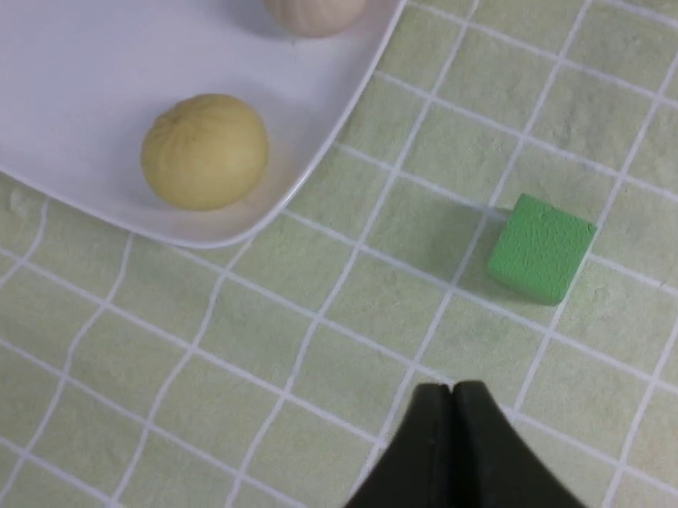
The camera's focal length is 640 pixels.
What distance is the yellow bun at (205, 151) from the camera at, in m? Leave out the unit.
0.271
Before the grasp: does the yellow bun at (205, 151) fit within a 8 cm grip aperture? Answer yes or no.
Yes
